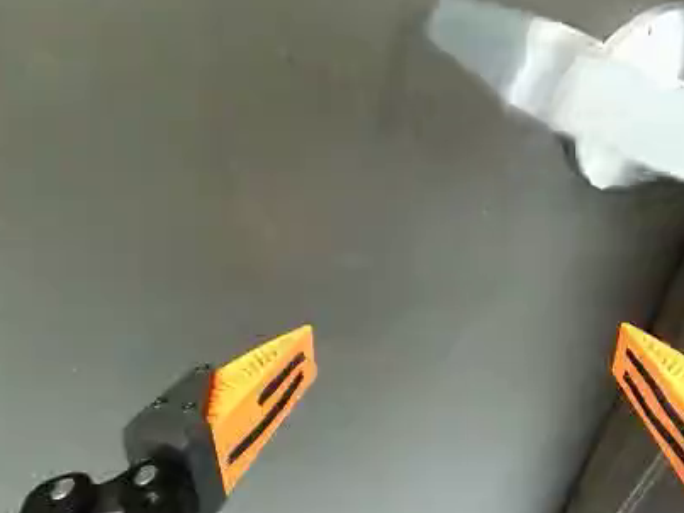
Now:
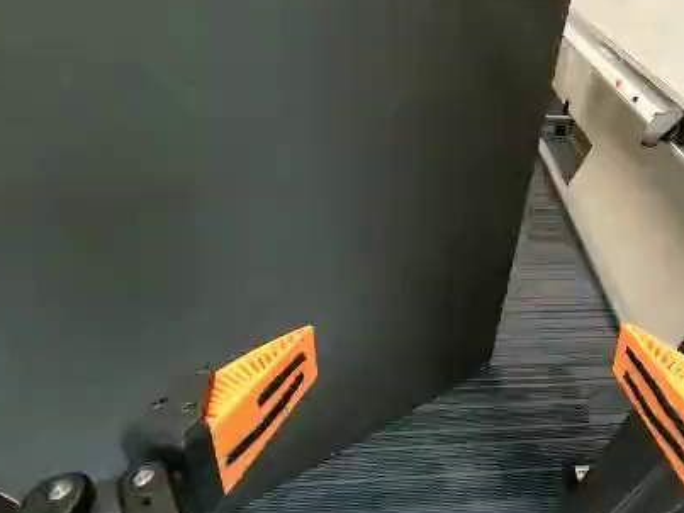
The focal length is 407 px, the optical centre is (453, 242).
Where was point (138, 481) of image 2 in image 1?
on the gripper
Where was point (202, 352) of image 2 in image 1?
hidden
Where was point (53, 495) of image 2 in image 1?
on the gripper
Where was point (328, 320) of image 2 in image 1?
hidden
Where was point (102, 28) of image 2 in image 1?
out of view
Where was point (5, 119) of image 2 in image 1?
out of view
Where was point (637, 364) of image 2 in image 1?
on the gripper
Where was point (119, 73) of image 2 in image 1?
out of view
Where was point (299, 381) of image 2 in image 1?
on the gripper
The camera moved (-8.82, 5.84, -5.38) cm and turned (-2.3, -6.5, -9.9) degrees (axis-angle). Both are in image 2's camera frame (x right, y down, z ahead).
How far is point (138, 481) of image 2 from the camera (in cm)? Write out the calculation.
Same point in image 1: it moves with the camera, so can't triangulate
Estimated depth ~ 10.1 cm
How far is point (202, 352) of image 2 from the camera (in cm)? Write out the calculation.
Same point in image 1: hidden, so can't triangulate
Estimated depth ~ 57.8 cm
